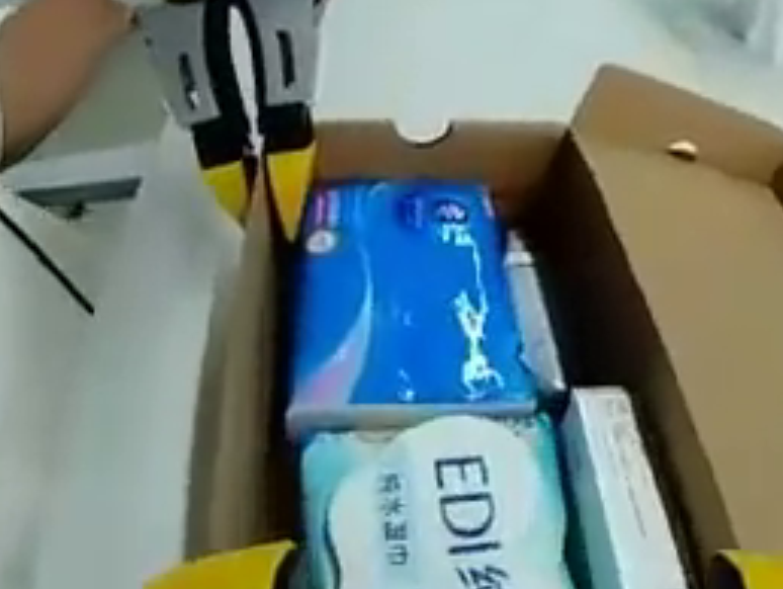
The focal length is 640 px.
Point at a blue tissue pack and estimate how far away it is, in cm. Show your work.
Pixel: (405, 320)
Opposite edges: (294, 312), (508, 292)
Span in the image = √((508 − 294)² + (312 − 292)²) = 215 px
True span ≈ 9.5 cm
Distance = focal length × true span ÷ span in the image = 640 × 9.5 ÷ 215 = 28.3 cm
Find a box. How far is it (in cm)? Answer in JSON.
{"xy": [626, 563], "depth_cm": 19.8}
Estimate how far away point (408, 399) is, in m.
0.239
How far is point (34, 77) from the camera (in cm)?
34.2
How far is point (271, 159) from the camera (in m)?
0.278
